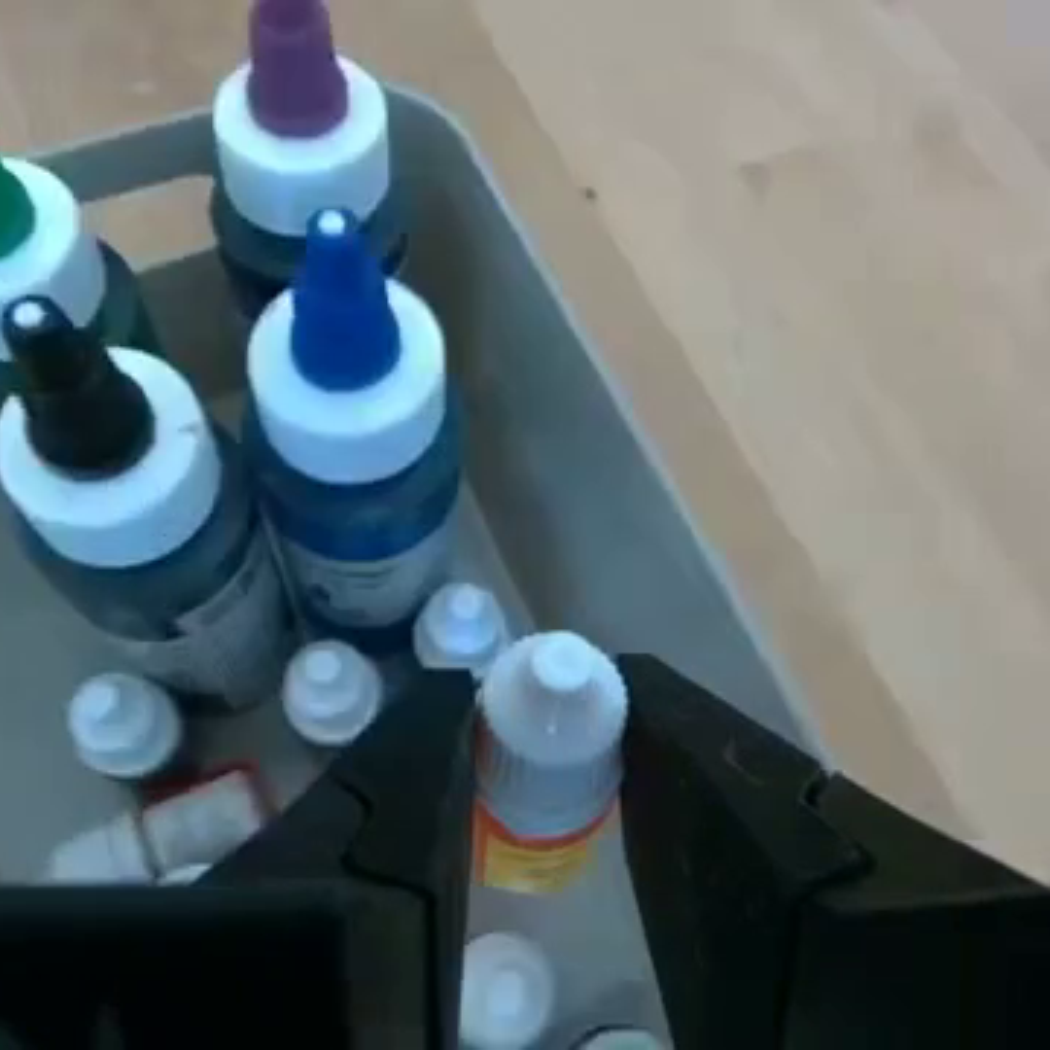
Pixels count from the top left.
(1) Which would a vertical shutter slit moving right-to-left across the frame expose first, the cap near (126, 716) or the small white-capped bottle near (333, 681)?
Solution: the small white-capped bottle
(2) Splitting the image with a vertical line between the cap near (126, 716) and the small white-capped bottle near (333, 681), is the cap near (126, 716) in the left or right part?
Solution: left
